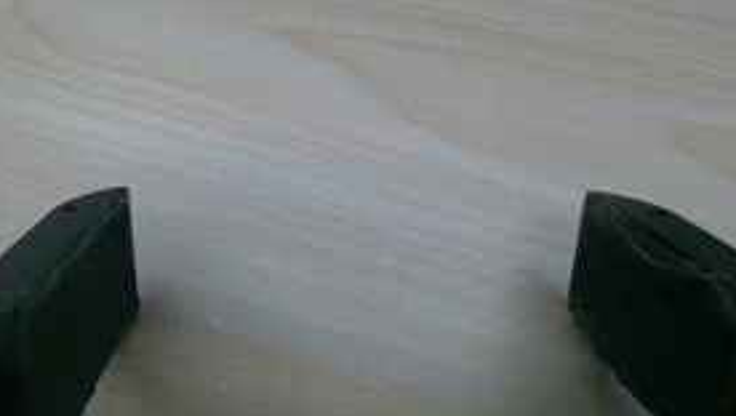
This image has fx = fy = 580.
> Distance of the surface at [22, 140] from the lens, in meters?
0.117 m
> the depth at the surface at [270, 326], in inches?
4.1 in
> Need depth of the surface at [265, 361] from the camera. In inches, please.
4.0 in
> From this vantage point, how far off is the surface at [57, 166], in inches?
4.5 in
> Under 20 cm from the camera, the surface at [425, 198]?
yes
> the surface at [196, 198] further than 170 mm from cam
no
